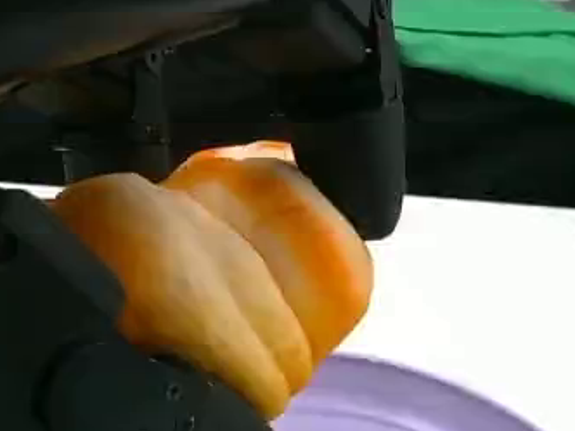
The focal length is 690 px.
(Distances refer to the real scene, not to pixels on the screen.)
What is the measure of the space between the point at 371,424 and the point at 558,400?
0.10m

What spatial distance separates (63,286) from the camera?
8.9 centimetres

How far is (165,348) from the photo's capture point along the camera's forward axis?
0.11 metres

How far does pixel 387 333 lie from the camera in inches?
13.85

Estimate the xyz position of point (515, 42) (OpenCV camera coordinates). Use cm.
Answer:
(23.0, -17.6, 67.9)

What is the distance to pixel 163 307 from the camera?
0.10 m

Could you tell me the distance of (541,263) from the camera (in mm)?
446

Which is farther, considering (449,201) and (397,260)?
(449,201)

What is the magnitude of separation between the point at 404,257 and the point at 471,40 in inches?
12.71

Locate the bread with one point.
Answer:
[222, 265]

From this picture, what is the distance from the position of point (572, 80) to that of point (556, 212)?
204 mm

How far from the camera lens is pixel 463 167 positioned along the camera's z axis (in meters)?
0.70

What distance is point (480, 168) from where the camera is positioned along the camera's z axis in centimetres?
70.2

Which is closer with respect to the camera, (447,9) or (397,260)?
(397,260)

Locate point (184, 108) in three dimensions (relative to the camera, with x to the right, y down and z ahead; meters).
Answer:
(-0.095, -0.100, 0.626)

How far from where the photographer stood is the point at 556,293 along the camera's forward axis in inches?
16.28

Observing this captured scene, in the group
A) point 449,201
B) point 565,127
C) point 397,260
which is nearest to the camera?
point 397,260

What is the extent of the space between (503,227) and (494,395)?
20.4cm
